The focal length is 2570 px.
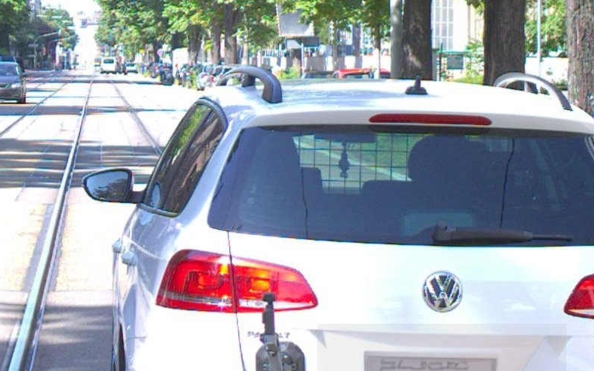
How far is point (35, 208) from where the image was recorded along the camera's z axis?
24729mm

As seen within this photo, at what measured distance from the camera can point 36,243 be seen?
20.2 meters

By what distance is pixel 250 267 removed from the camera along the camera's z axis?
6895mm

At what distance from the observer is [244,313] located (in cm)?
700

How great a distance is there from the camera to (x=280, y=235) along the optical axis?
6.83m

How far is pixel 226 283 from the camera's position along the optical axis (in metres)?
6.97

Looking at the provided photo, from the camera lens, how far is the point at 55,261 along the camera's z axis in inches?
737

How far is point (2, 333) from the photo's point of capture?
13.7 m

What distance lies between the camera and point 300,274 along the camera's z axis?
6.83 m
